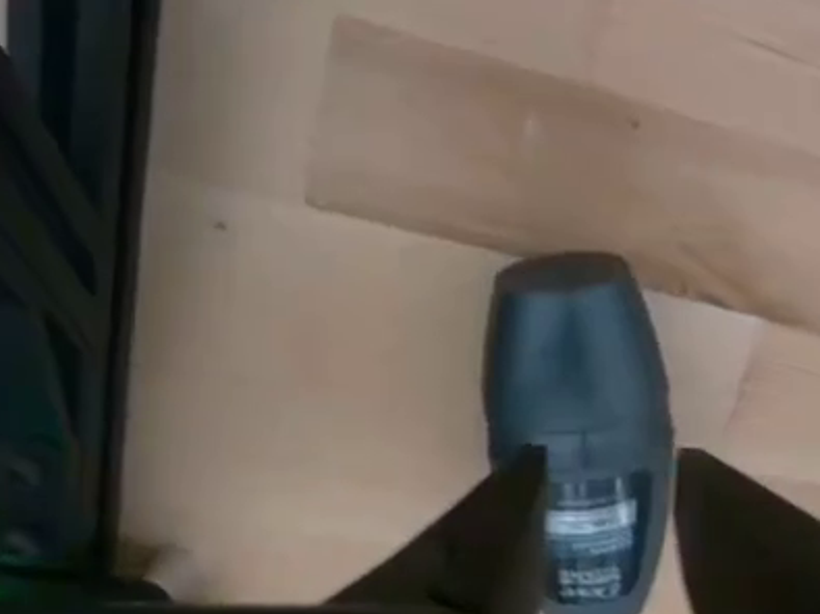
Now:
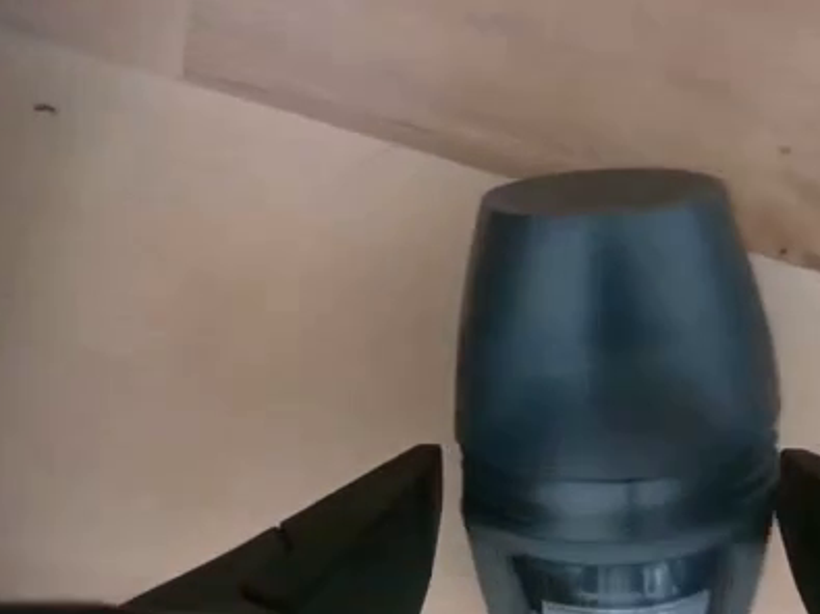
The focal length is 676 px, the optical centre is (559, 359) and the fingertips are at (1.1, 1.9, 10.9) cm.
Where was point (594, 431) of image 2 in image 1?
[562, 406]
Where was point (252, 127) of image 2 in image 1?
[349, 232]
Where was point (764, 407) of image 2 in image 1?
[663, 393]
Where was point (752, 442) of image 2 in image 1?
[654, 409]
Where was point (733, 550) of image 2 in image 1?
[650, 474]
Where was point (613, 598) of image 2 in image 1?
[578, 503]
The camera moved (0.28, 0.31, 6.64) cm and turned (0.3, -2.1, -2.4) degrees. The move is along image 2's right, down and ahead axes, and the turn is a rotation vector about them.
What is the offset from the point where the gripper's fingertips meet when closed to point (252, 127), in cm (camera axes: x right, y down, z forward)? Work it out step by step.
In image 1: (349, 232)
Lens distortion: small
Without the rotation = (349, 232) rotated by (-0.3, 2.1, 2.4) degrees = (381, 229)
Parallax in x = 381 - 252 = 129 px
Pixels from centre = 381 - 559 = -178 px
Depth = (focal length * move right - pixels from centre * move ahead) / parallax = (676 * 0.28 - (-178) * 6.64) / 129 = (189.28 - (-1181.92)) / 129 = 1371.2 / 129 = 10.6 cm
Right of the camera = (x - centre x) * depth / focal length = (252 - 559) * 10.6 / 676 = -4.8 cm
Down from the camera = (y - centre y) * depth / focal length = (127 - 359) * 10.6 / 676 = -3.6 cm
Offset = (right, down, depth) - fingertips = (-4.8, -3.6, 10.6) - (1.1, 1.9, 10.9) = (-5.9, -5.5, -0.3) cm
Between the fingers? no
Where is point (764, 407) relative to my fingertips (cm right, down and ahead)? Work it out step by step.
In image 1: (663, 393)
Lens distortion: small
Without the rotation = (663, 393) rotated by (-0.3, 2.1, 2.4) degrees = (687, 402)
Parallax in x = 687 - 764 = -77 px
Pixels from centre = 687 - 559 = 128 px
Depth = (focal length * move right - pixels from centre * move ahead) / parallax = (676 * 0.28 - 128 * 6.64) / (-77) = (189.28 - 849.92) / (-77) = -660.64 / (-77) = 8.6 cm
Right of the camera = (x - centre x) * depth / focal length = (764 - 559) * 8.6 / 676 = 2.6 cm
Down from the camera = (y - centre y) * depth / focal length = (407 - 359) * 8.6 / 676 = 0.6 cm
Offset = (right, down, depth) - fingertips = (2.6, 0.6, 8.6) - (1.1, 1.9, 10.9) = (1.5, -1.3, -2.3) cm
Between the fingers? no
